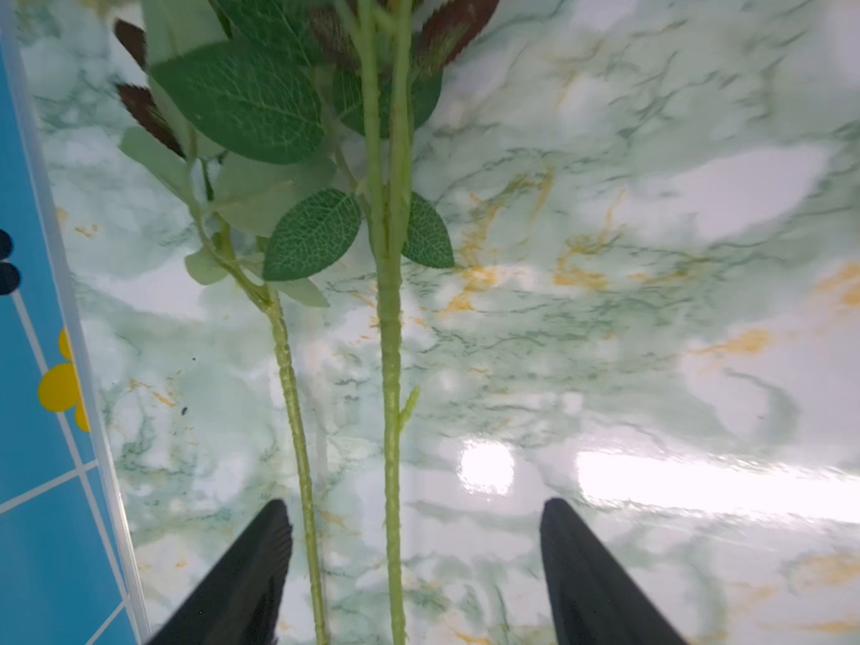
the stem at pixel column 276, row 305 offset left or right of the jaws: 0.049 m to the left
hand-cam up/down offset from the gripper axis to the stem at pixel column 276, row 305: 0.010 m up
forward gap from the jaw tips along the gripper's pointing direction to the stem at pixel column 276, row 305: 0.076 m
